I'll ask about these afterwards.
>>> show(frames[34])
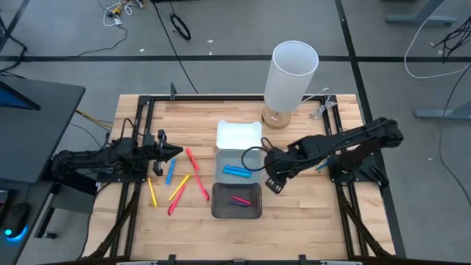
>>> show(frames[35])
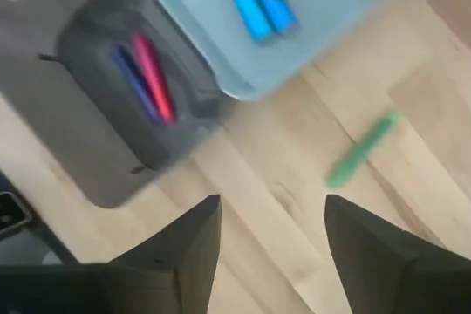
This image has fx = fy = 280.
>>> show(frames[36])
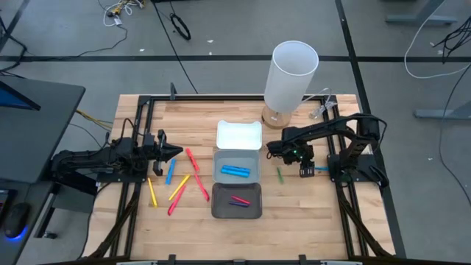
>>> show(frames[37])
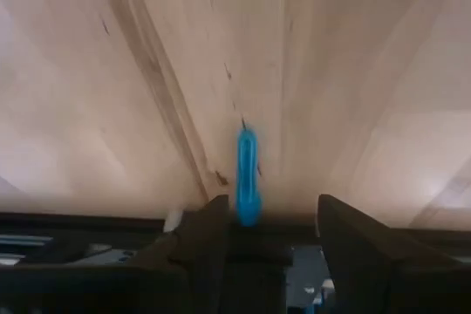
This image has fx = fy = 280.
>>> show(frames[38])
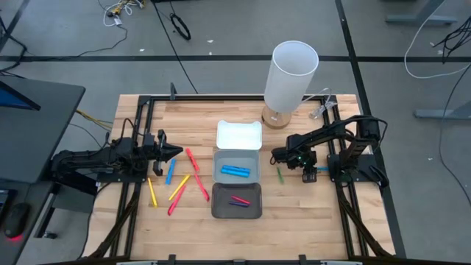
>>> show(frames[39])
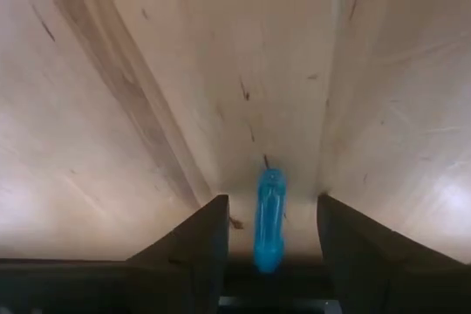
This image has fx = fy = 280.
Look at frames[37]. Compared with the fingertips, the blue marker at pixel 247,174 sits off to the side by 12 mm left.
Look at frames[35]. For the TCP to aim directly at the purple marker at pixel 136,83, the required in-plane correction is 120 mm left and 28 mm up.
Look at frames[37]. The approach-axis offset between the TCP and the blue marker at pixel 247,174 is 45 mm.
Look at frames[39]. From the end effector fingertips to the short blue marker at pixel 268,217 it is 6 mm.
